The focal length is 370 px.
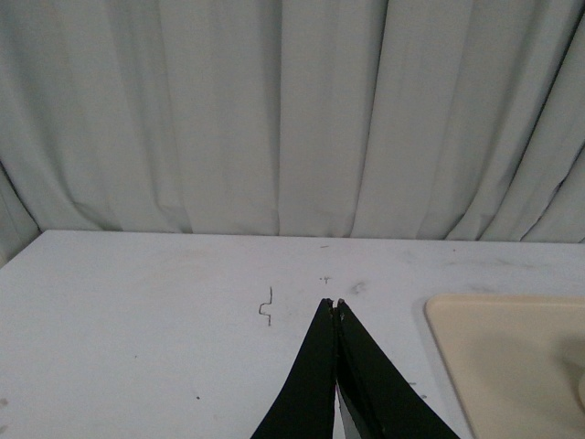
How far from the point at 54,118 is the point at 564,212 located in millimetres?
773

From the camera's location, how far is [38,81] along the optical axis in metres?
0.471

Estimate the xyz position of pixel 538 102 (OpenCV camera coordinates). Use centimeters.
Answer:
(32.6, -16.1, 47.7)

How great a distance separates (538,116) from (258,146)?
38.4 centimetres

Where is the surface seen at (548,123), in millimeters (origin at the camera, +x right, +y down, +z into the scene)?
(342, -134, 481)

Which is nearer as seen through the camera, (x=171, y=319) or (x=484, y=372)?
(x=484, y=372)

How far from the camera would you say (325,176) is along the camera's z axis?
0.531m

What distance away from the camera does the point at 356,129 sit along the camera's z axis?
19.19 inches

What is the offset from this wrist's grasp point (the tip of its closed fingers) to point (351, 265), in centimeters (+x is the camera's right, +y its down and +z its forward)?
(8.1, 4.1, 45.5)

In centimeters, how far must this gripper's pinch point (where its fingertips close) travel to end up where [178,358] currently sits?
35.7

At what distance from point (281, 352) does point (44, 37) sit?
0.472m

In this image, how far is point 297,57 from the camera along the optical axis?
1.425 feet

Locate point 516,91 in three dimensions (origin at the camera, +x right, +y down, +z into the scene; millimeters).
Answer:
(290, -172, 467)

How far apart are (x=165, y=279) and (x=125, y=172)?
0.168 meters

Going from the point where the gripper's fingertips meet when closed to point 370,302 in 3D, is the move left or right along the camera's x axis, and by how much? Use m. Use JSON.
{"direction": "right", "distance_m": 0.096}

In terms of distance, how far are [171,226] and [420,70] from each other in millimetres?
441

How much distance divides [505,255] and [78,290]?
0.649 m

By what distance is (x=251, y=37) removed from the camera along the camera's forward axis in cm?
43.1

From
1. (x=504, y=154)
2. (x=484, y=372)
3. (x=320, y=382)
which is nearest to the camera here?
(x=320, y=382)

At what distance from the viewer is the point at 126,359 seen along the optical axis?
1.322 ft

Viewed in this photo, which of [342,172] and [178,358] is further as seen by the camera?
[342,172]

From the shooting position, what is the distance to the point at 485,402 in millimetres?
359

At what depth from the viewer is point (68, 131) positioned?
0.509 meters

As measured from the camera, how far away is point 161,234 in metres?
0.624

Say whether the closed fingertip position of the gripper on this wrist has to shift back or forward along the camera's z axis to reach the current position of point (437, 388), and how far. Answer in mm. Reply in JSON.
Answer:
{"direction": "forward", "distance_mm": 273}

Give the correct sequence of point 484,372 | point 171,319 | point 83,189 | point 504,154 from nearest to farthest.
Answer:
point 484,372 → point 171,319 → point 504,154 → point 83,189
